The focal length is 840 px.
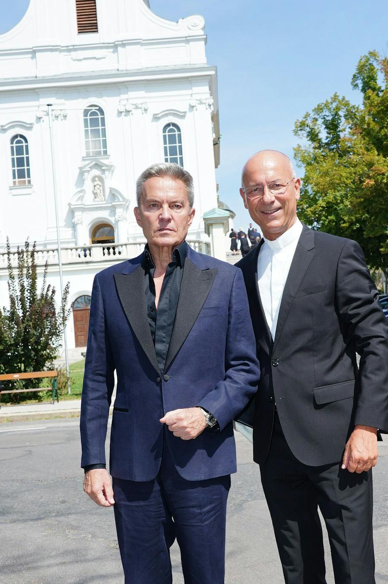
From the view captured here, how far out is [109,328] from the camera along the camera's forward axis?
3424mm

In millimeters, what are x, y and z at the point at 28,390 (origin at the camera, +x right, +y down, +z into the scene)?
(-3620, 2163, 18465)

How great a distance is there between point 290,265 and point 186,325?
0.51 metres

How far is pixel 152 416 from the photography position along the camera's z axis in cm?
327

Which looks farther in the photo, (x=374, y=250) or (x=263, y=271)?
(x=374, y=250)

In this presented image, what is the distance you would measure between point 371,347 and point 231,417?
23.9 inches

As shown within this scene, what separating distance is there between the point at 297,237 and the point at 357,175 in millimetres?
33341

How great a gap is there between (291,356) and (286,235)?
512 mm

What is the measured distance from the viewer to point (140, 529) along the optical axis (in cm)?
330

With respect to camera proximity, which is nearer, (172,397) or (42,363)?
(172,397)

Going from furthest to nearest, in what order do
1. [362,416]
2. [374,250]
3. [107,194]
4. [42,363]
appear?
[107,194] → [374,250] → [42,363] → [362,416]

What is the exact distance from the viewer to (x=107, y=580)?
5544 mm

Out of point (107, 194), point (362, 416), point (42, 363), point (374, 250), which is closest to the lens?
point (362, 416)

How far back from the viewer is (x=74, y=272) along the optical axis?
42.2 m

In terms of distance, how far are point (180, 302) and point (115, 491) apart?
31.8 inches

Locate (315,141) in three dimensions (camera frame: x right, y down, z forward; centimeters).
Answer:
(622, -769, 4342)

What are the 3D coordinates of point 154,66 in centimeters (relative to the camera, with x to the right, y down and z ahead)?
(-236, -1363, 5201)

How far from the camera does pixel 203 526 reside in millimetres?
3238

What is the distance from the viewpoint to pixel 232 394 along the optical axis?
321 cm

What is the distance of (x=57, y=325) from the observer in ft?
65.8

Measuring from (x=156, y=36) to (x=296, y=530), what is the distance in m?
52.1

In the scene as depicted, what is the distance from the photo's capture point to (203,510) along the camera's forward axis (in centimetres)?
324
